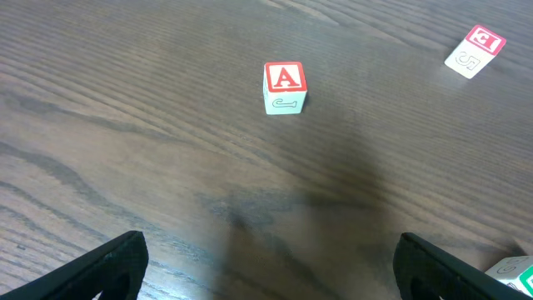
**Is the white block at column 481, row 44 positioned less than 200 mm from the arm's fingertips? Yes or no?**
No

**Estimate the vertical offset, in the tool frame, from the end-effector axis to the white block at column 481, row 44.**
Up: 52 mm

